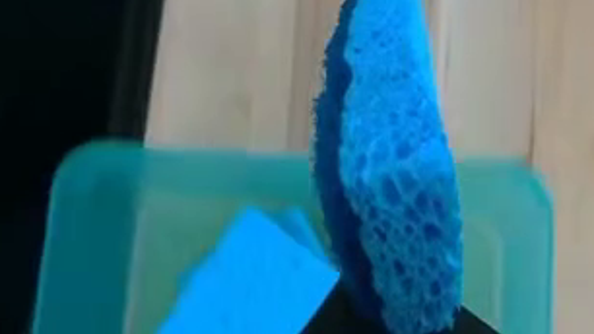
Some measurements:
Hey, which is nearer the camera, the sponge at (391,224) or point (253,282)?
The sponge at (391,224)
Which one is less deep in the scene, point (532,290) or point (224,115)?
Point (532,290)
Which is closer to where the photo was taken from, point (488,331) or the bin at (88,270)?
Point (488,331)
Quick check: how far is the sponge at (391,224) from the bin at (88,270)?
23.8 centimeters
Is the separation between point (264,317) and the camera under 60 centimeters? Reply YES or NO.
YES
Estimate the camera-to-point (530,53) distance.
29.6 centimeters
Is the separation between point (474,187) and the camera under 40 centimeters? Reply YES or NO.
YES
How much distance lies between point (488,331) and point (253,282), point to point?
20.4 centimeters
